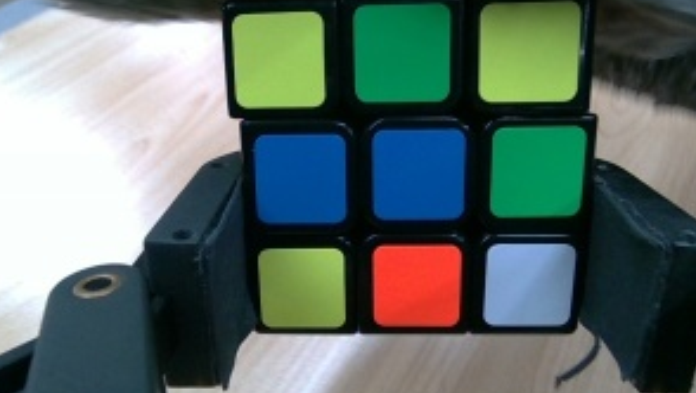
Can you tell if the spot at <95, 114> is closer to the camera than the cube located at <408, 164>? Reply YES or NO. Answer: NO
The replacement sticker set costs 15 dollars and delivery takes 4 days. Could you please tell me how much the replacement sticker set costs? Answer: The replacement sticker set costs 15 dollars.
Tell me which of the spot at <273, 46> and the spot at <20, 86> is more distant from the lens. Answer: spot at <20, 86>
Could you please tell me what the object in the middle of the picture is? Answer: It is a scrambled puzzle cube with coloured squares.
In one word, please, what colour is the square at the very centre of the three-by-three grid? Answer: Blue
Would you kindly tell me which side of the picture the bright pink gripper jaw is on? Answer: Neither gripper jaw is bright pink; there is a dark, blackish one on each side.
Give me the depth of the spot at <491, 17>. Measure in centimeters. Number only. Answer: 7.9
